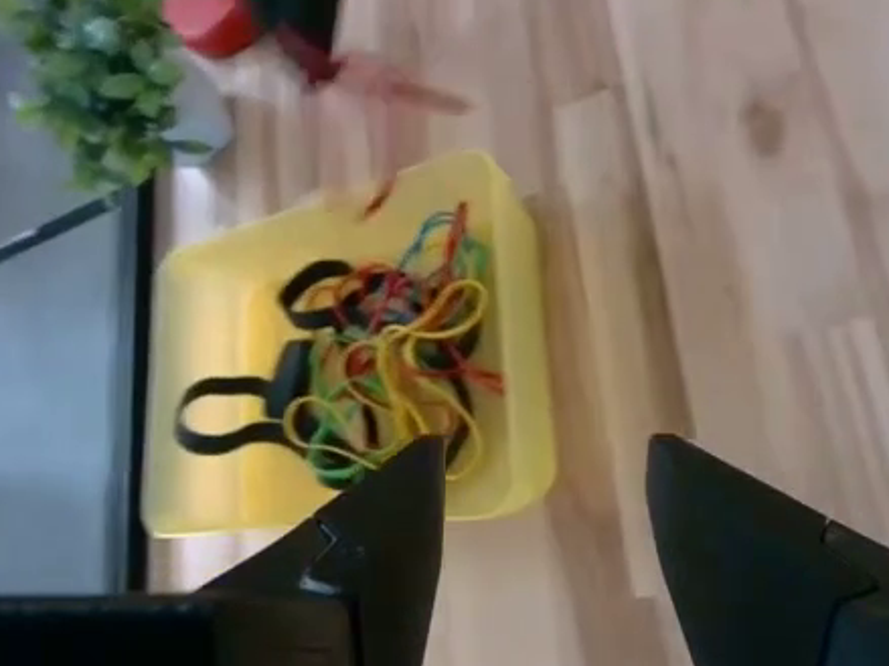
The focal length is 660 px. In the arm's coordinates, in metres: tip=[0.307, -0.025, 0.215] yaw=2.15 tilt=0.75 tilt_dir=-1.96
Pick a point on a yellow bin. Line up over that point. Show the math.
Yellow bin: pixel (221, 330)
Spot straight below the gripper: (746, 501)
Error right in the picture ≈ -0.346 m
Error up in the picture ≈ 0.125 m
Picture right, in the arm's axes = (cos(yaw), sin(yaw)) = (cos(2.15), sin(2.15)) = (-0.547, 0.837)
Picture up, in the arm's axes = (-sin(yaw), cos(yaw)) = (-0.837, -0.547)
Move = error right × picture right + error up × picture up = -0.346 × (-0.547, 0.837) + 0.125 × (-0.837, -0.547) = (0.085, -0.358) m
Goal = tip + move = (0.307, -0.025) + (0.085, -0.358) = (0.392, -0.383) m
Distance to move = √(0.085² + (-0.358)²) = 0.368 m
Lined up already (within 0.02 m)? 0.368 ≥ 0.02, so no
